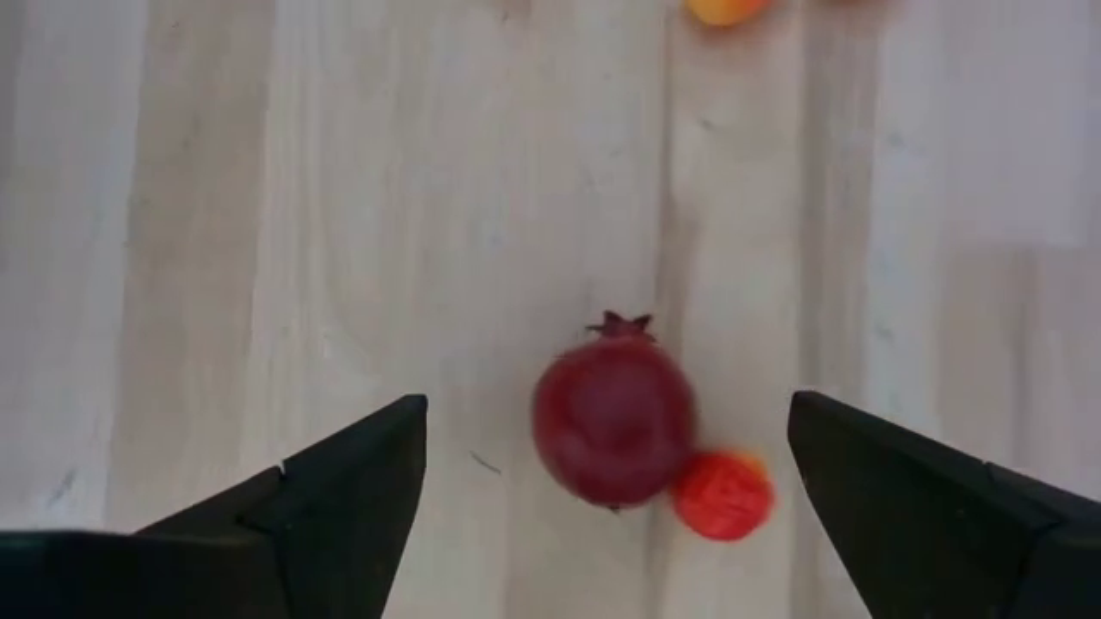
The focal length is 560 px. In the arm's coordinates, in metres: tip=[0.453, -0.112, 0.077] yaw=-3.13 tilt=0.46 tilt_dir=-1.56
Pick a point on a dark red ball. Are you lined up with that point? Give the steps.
Dark red ball: at (615, 422)
Going straight down, the gripper lands at: (594, 403)
Gap right in the picture: about 0.005 m
Gap up in the picture: about -0.005 m
Picture right, in the arm's axes = (cos(yaw), sin(yaw)) = (cos(-3.13), sin(-3.13)) = (-1.000, -0.012)
Picture up, in the arm's axes = (-sin(yaw), cos(yaw)) = (0.012, -1.000)
Move = gap right * picture right + gap up * picture up = 0.005 * (-1.000, -0.012) + (-0.005) * (0.012, -1.000) = (-0.005, 0.005) m
New position = tip + move = (0.453, -0.112) + (-0.005, 0.005) = (0.448, -0.107) m
Length of the move = sqrt((-0.005)^2 + 0.005^2) = 0.007 m
Lined up (within 0.02 m)? 0.007 < 0.02, so yes
